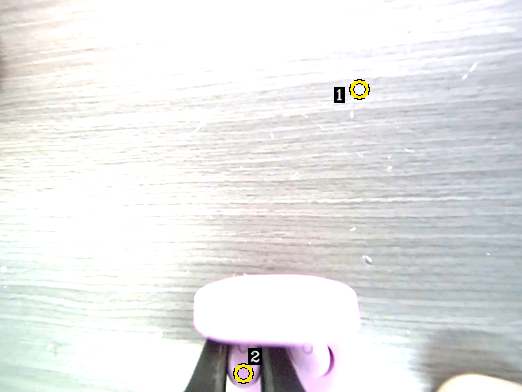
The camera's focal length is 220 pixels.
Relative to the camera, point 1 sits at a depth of 0.123 meters.
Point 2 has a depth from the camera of 0.062 meters.
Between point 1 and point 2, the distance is 0.132 meters.
